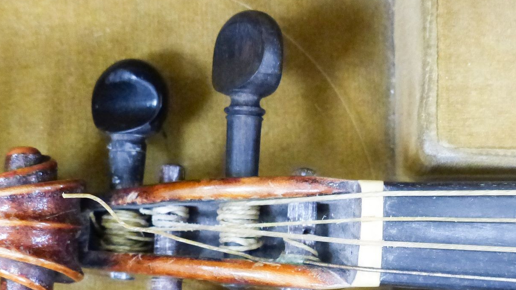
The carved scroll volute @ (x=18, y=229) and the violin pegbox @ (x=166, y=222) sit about 3.5 cm from each other.
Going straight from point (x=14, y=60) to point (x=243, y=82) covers 8.6 cm.
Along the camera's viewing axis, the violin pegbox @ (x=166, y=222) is 24.8 cm out.
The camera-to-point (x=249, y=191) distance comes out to 23.8 cm.
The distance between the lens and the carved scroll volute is 24.0 cm.
